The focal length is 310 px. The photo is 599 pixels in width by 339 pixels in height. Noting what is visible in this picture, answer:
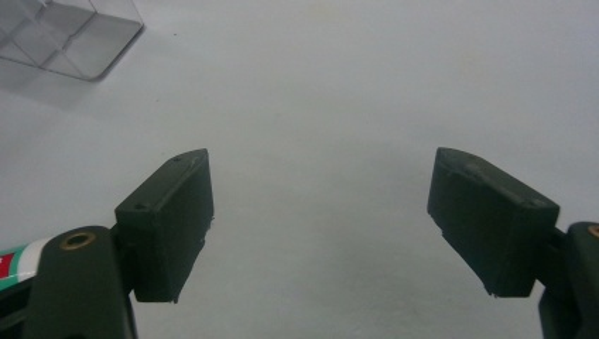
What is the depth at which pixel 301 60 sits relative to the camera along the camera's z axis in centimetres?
19.4

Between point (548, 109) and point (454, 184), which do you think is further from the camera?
point (548, 109)

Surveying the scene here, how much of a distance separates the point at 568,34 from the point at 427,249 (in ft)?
0.587

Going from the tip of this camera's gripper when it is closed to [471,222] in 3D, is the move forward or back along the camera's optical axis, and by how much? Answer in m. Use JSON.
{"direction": "back", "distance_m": 0.037}

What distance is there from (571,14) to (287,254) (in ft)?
0.804

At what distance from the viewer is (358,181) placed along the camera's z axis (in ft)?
0.504

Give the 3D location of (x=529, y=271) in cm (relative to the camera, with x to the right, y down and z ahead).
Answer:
(5.0, 2.2, 6.6)

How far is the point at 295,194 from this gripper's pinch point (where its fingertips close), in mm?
41

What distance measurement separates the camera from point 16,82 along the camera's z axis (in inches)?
7.55

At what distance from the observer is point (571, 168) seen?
153 mm

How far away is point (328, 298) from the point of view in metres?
0.129

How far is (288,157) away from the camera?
0.528 feet

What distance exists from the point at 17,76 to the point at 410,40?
0.253 meters

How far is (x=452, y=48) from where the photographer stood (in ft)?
0.639

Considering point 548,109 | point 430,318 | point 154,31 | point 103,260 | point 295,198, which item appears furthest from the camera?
point 154,31

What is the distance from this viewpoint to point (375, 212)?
0.146 metres

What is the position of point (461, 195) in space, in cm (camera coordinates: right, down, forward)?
(4.0, 0.7, 7.6)

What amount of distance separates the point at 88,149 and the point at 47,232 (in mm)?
47

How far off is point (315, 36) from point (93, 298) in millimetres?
194

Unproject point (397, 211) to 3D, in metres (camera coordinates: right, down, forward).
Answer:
(0.047, 0.020, 0.146)

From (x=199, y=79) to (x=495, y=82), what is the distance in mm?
178

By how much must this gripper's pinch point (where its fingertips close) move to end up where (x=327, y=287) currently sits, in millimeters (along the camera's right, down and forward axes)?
(3, 44, 18)

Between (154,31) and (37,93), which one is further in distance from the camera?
(154,31)

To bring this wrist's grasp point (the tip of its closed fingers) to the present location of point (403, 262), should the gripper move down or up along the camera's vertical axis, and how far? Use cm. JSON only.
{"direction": "down", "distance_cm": 3.4}

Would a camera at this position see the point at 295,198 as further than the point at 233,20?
No

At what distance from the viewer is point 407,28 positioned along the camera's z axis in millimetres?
205

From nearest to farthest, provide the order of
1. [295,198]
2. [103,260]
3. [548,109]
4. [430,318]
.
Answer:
[103,260] < [430,318] < [295,198] < [548,109]
